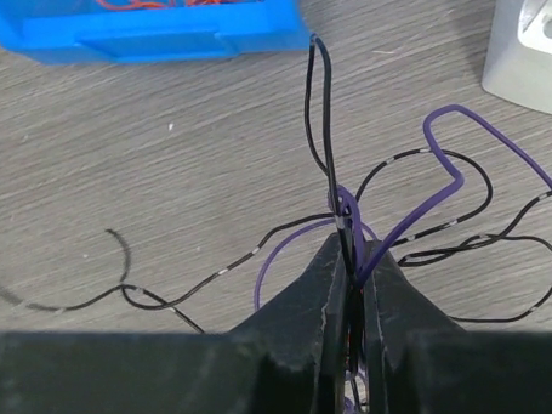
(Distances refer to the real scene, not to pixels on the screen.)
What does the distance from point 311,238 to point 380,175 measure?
2.07 inches

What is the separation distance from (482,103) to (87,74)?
0.769ft

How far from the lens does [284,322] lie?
86 millimetres

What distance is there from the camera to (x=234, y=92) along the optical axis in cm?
31.1

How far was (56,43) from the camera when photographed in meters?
0.28

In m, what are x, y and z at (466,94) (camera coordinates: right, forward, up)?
(0.105, 0.274, 0.062)

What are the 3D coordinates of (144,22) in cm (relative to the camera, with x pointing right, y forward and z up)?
(-6.2, 26.5, 9.0)

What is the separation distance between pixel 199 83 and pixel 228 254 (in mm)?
101

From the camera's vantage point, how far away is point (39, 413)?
0.114 feet

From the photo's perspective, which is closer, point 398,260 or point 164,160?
point 398,260

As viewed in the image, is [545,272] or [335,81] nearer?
[545,272]

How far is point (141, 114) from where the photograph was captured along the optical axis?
0.33 metres

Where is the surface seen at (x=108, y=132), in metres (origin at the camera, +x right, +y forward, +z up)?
(-0.097, 0.332, 0.045)

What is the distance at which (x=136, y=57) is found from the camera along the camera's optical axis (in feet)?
0.98

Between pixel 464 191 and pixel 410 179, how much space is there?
1.18 inches

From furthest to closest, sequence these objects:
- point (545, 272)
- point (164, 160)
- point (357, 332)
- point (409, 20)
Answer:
1. point (164, 160)
2. point (409, 20)
3. point (545, 272)
4. point (357, 332)

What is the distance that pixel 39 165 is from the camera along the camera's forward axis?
34.4 cm

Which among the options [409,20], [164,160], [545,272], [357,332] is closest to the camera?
[357,332]

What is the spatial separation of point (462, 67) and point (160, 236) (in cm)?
19.8

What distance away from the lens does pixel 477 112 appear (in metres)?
0.27

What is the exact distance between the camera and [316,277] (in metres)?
0.11

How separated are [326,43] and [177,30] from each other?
84mm
